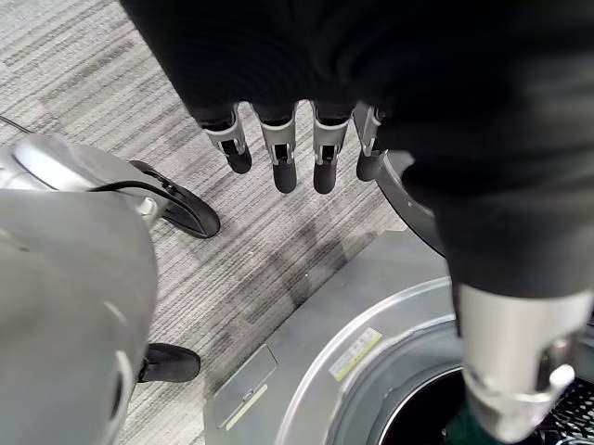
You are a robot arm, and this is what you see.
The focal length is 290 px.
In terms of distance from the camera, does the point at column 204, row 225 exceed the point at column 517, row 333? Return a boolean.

true

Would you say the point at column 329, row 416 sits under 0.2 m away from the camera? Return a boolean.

false

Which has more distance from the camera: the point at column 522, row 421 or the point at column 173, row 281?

the point at column 173, row 281

